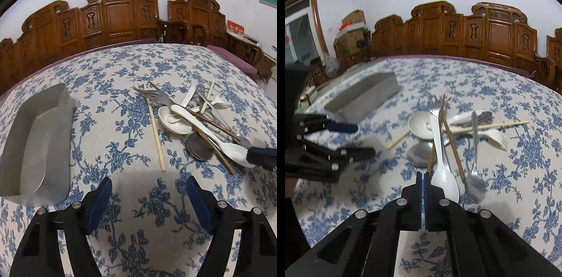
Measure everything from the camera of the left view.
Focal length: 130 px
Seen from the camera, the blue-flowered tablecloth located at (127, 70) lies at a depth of 32.1 cm.
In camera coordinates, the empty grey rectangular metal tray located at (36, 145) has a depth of 19.2 cm.
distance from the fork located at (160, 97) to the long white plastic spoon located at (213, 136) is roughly 10.4 cm
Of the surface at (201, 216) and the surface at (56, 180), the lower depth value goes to the surface at (201, 216).
